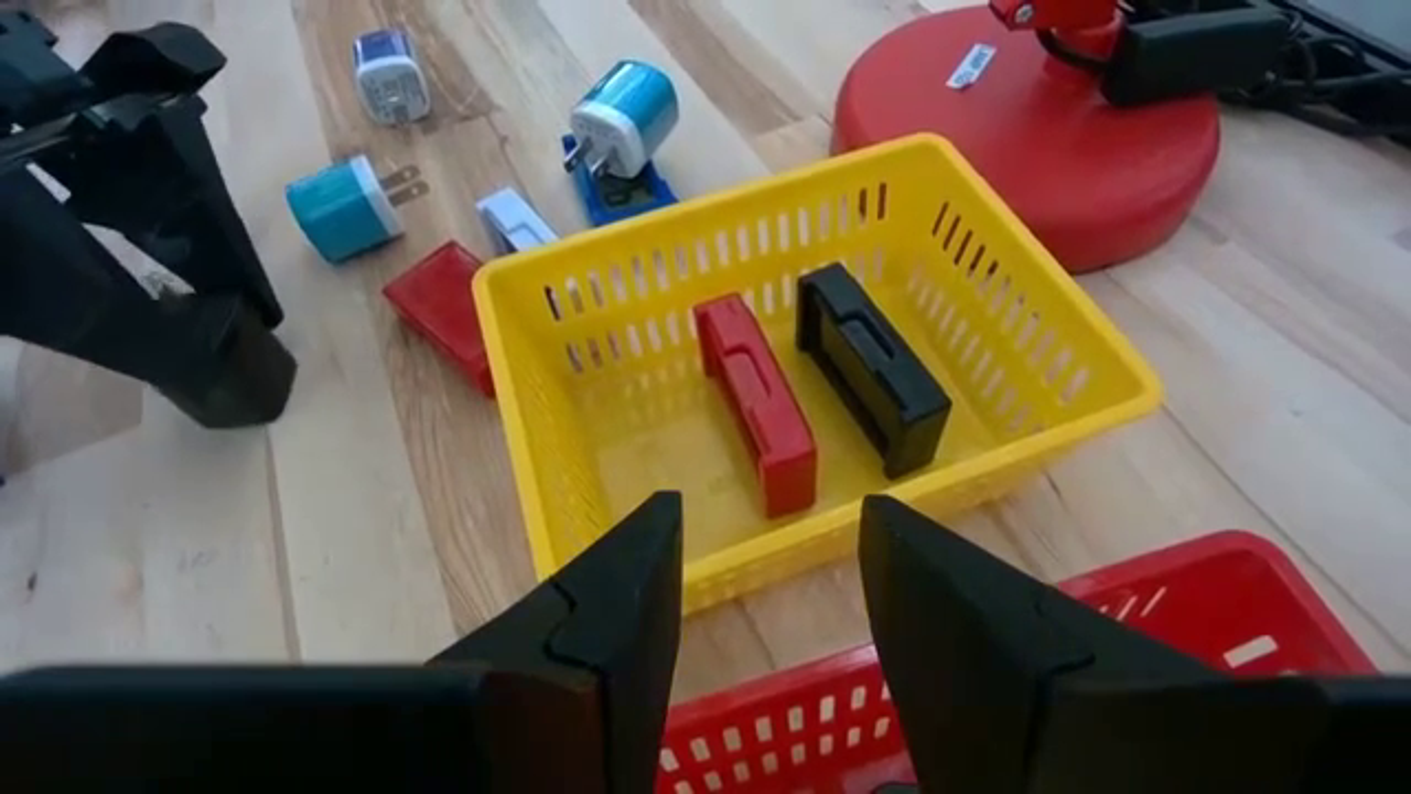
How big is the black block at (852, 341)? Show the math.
Real span ≈ 6.8 cm
Opposite edges: (806, 274), (932, 457)
Apparent span = √((932 - 806)² + (457 - 274)²) = 222 px
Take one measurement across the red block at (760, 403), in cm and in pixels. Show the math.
Real span ≈ 1.7 cm
Opposite edges: (735, 414), (790, 391)
Apparent span = √((790 - 735)² + (414 - 391)²) = 60 px
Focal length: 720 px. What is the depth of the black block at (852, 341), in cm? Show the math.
Distance = focal length × real span / apparent span = 720 × 6.8 / 222 = 22.1 cm
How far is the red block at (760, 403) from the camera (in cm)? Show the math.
Distance = focal length × real span / apparent span = 720 × 1.7 / 60 = 20.4 cm
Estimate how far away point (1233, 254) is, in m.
0.266
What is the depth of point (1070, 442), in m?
0.168
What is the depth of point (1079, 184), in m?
0.256
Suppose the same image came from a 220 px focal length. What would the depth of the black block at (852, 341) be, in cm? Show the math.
Distance = focal length × real span / apparent span = 220 × 6.8 / 222 = 6.7 cm
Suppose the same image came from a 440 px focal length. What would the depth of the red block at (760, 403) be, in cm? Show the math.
Distance = focal length × real span / apparent span = 440 × 1.7 / 60 = 12.5 cm
